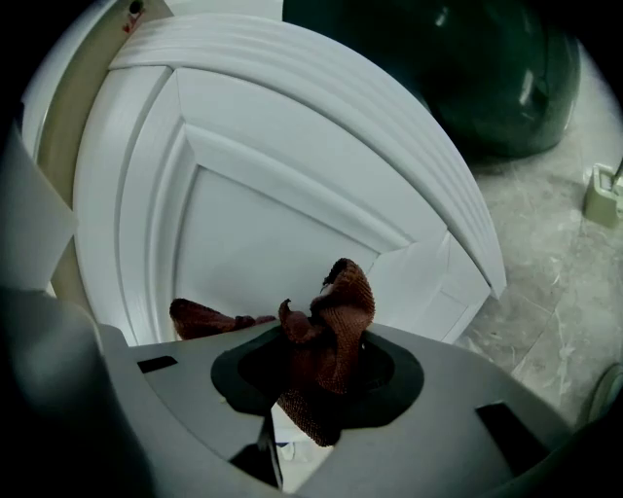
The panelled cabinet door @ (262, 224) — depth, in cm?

7.5 cm

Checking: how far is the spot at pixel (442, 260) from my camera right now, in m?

0.111 m

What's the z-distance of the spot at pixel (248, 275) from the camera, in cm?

8.3 cm

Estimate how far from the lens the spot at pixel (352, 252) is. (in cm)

9.3 cm

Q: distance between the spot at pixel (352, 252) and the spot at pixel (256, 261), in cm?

5.9 cm

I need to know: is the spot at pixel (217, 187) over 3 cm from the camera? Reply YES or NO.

YES

